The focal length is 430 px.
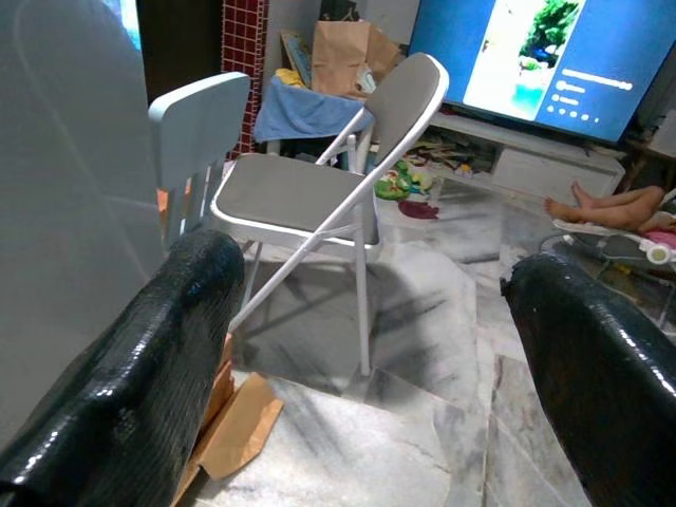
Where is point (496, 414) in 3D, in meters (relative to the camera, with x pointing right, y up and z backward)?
(0.395, -0.408, -1.043)

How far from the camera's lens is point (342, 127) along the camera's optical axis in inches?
67.16

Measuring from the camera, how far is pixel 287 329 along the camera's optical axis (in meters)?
1.147

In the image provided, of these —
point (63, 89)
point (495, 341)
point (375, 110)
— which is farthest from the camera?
point (495, 341)

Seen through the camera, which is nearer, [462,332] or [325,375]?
[325,375]

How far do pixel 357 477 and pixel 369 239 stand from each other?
1.592 ft

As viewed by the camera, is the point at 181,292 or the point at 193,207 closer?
the point at 181,292

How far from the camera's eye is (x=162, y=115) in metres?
0.679

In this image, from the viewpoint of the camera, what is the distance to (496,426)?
1.018 metres

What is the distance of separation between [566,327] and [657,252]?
5.325 feet

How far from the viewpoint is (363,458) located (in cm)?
88.9

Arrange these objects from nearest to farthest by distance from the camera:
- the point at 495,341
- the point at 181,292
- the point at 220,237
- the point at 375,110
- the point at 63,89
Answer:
the point at 181,292
the point at 220,237
the point at 63,89
the point at 375,110
the point at 495,341

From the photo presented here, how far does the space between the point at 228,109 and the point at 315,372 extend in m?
0.647

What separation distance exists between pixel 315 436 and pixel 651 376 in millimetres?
937

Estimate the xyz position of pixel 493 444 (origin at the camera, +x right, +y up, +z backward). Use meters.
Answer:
(0.362, -0.450, -0.975)

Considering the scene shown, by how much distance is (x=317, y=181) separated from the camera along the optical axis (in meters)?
1.035

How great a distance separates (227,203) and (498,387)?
83.1 centimetres

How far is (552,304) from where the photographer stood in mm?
83

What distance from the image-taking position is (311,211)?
91.6cm

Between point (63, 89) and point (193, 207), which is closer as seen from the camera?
point (63, 89)

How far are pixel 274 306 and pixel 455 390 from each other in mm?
537

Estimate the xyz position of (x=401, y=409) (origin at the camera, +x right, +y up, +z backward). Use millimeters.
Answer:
(153, -379, -1005)

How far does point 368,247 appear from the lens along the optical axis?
87.1 centimetres
